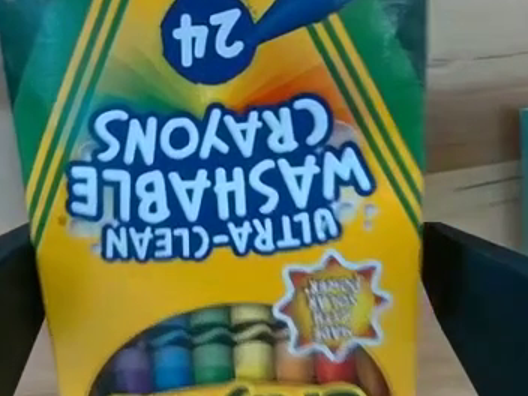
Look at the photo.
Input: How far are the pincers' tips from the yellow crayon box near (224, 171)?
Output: 1.2 inches
